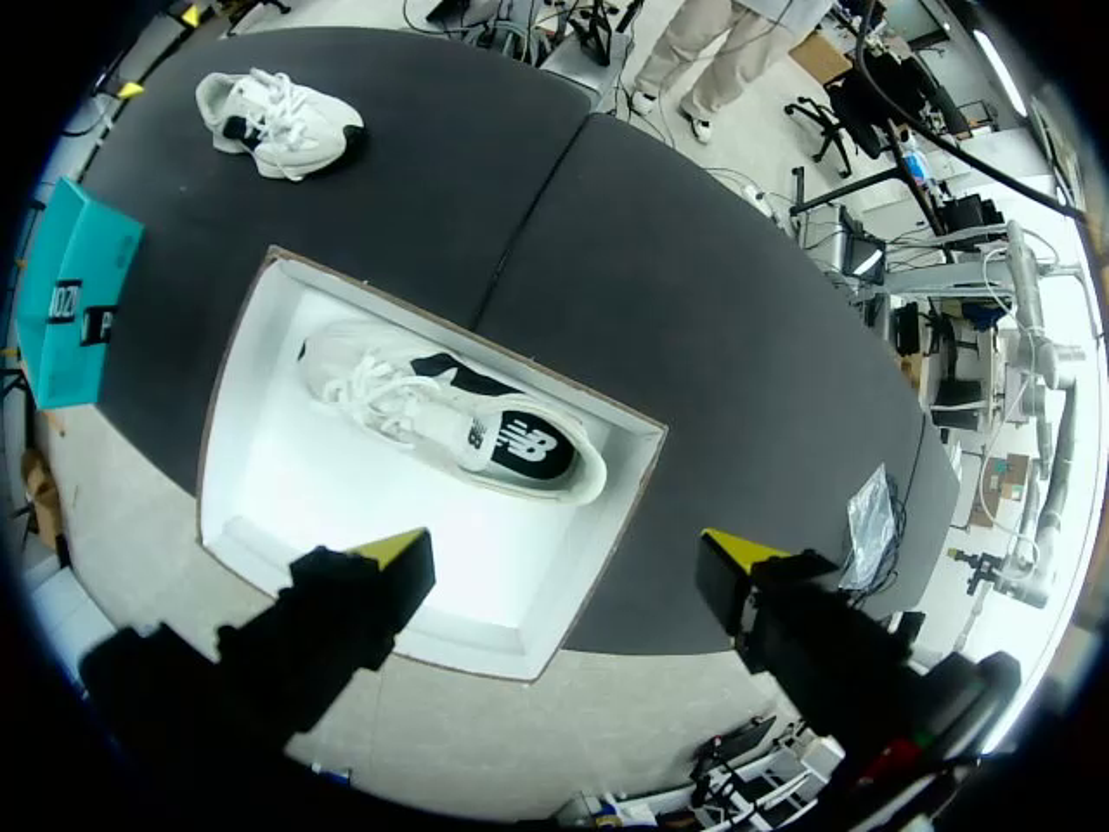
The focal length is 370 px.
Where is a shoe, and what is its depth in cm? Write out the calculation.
Location: (468, 423)
Edges: (428, 462), (476, 372)
Size in pixels = sqrt((476 - 428)^2 + (462 - 372)^2) = 102 px
Actual size ≈ 8.3 cm
Distance from the camera = focal length * actual size / size in pixels = 370 * 8.3 / 102 = 30.1 cm
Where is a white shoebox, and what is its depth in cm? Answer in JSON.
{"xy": [298, 481], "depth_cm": 31.0}
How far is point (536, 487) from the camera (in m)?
0.312
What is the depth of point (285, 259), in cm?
21.4
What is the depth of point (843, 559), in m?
0.579
